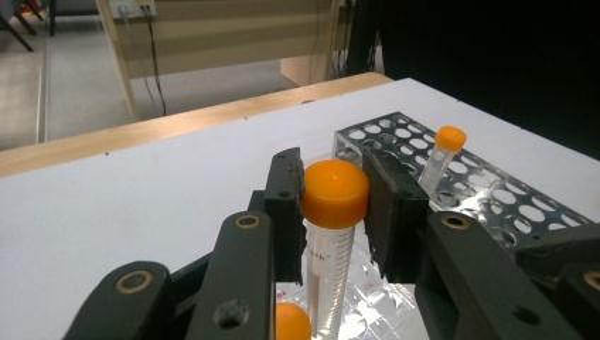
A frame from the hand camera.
**Question:** Point [586, 135] further away than the orange-capped tube at [333, 213]? Return a boolean.
**Answer:** True

**Question:** Less than 30in from the camera: is that where point [548, 75] is? Return a boolean.
**Answer:** False

**Question:** I'm trying to tell which is farther from the camera, point [505, 199] or point [212, 104].
**Answer:** point [212, 104]

**Question:** Is point [263, 44] at less than 40in from the camera? Return a boolean.
**Answer:** False

